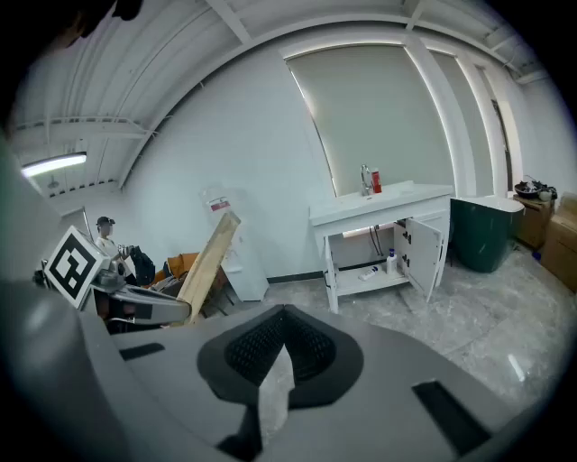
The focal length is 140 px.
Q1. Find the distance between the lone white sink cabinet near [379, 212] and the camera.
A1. 29.1 inches

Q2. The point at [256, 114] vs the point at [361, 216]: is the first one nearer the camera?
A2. no

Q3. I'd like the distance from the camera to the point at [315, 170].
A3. 46.9 inches

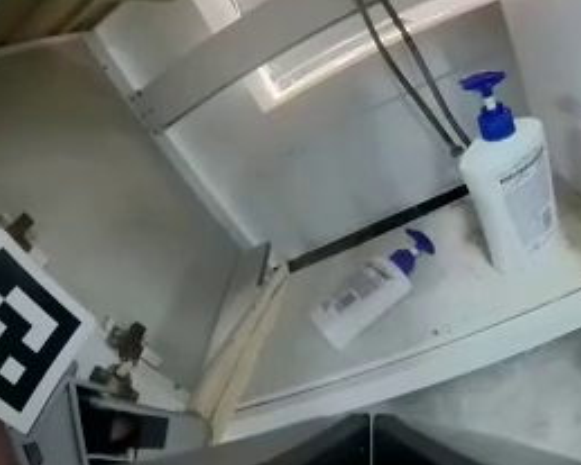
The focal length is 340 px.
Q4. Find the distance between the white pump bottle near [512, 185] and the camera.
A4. 9.7 inches

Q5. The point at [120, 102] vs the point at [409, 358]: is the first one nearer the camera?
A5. no

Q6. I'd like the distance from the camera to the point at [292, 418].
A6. 15.3 inches

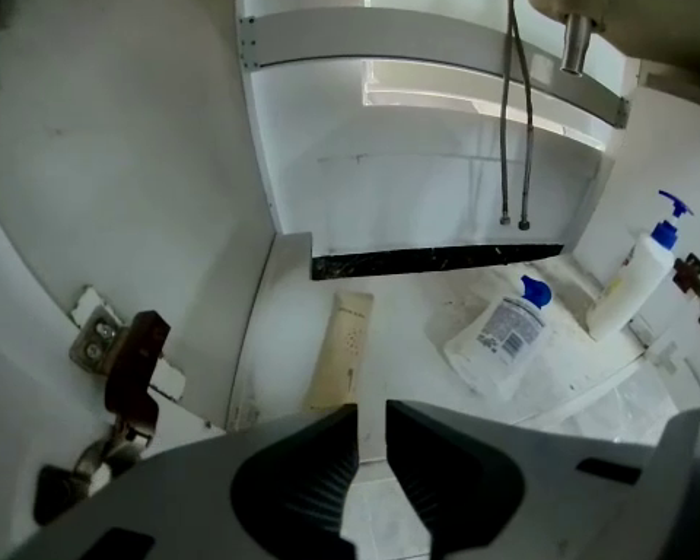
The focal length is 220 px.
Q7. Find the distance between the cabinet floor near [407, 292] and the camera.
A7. 10.8 inches

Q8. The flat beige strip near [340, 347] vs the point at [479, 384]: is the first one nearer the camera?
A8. no

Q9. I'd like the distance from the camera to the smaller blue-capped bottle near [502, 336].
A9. 6.6 inches

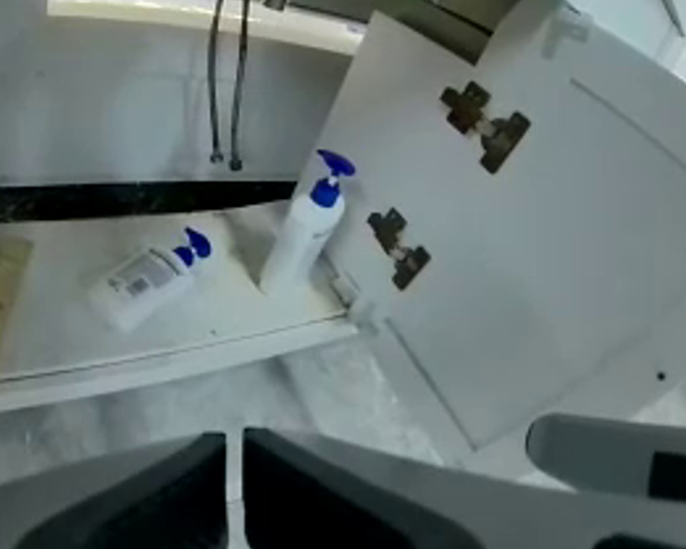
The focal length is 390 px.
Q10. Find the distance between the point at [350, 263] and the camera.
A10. 23.0 inches

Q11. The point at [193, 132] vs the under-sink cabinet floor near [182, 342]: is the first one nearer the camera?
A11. no

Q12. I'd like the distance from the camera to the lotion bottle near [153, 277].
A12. 15.9 inches

